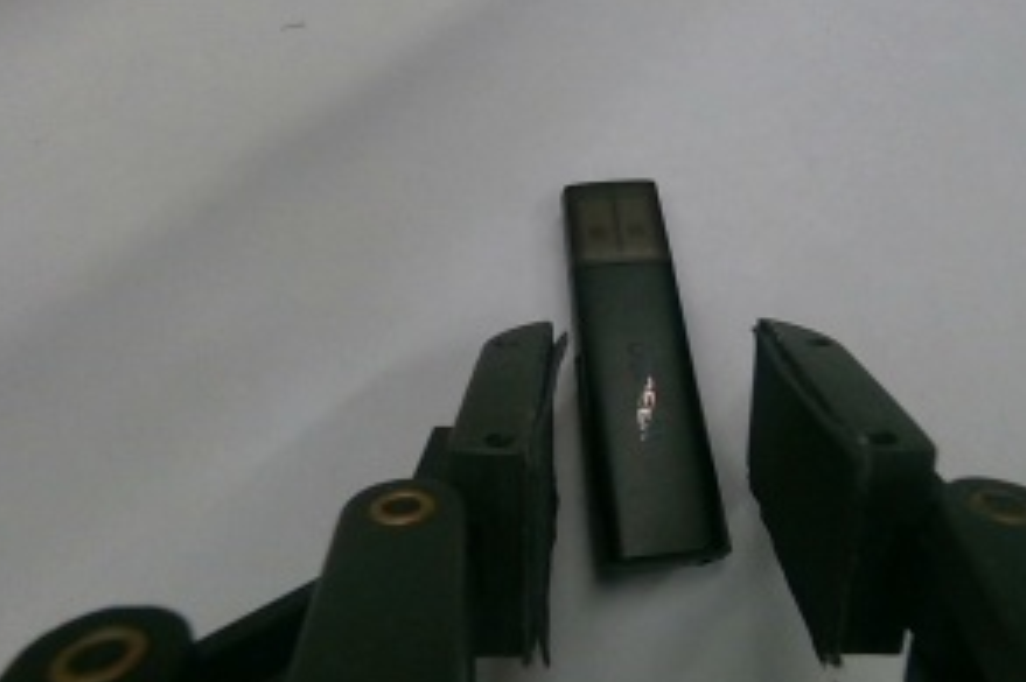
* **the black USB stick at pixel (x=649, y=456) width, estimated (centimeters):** 1.6
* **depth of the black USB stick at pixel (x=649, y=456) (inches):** 4.2
